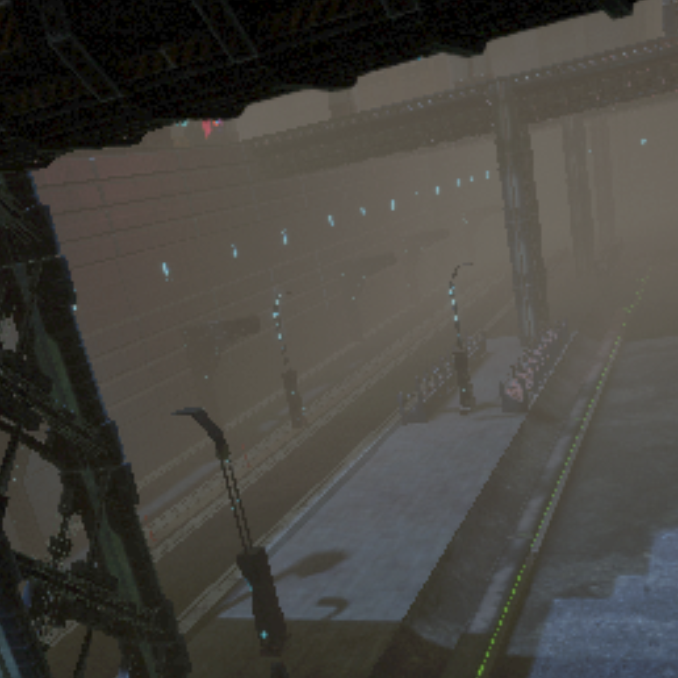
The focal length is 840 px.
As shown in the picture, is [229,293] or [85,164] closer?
[85,164]

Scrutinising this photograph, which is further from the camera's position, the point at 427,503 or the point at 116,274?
the point at 116,274

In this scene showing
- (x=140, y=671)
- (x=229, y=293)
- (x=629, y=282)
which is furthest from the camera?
(x=629, y=282)

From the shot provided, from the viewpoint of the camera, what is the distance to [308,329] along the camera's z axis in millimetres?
49298

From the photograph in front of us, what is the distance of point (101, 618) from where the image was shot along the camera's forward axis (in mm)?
11476

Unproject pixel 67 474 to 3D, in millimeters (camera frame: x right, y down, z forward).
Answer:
(-4092, 2115, 12600)

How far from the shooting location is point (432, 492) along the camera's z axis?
25465 millimetres

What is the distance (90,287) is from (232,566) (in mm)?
14265

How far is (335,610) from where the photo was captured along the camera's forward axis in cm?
1905

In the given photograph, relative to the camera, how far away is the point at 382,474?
92.3ft

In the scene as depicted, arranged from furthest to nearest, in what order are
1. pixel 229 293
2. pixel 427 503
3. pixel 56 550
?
pixel 229 293
pixel 427 503
pixel 56 550

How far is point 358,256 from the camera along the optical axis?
56880 mm

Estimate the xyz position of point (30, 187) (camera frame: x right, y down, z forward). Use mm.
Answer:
(-4041, -1824, 11819)

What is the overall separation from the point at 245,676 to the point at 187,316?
23.0 meters

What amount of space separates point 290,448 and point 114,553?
20849 millimetres

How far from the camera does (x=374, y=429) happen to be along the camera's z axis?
3370 cm

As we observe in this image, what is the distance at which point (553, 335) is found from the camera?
38134 mm

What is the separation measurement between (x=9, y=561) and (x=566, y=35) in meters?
59.9

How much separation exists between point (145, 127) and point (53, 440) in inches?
200

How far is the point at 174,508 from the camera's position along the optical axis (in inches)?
1140

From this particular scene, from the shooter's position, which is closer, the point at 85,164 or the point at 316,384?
the point at 85,164

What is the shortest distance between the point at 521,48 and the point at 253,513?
1815 inches

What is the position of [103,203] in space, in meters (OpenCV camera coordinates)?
(-8.95, -4.73, 34.20)
